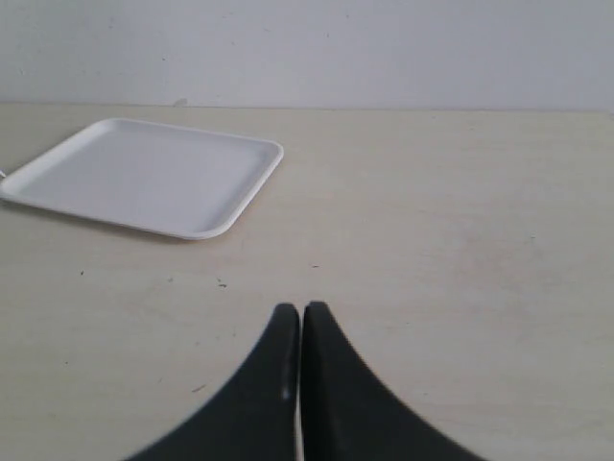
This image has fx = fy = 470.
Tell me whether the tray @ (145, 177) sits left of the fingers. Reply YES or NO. YES
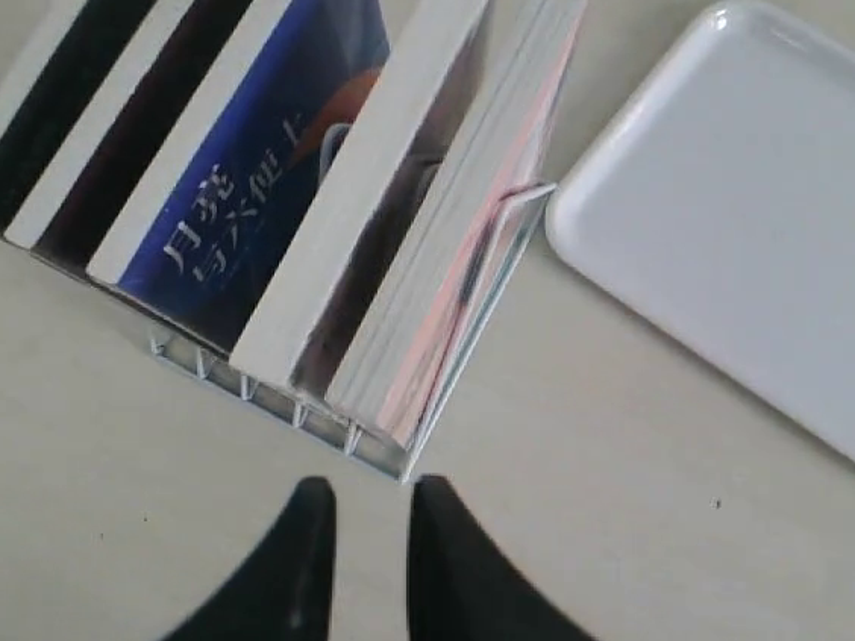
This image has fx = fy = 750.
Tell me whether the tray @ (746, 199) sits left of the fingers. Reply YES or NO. NO
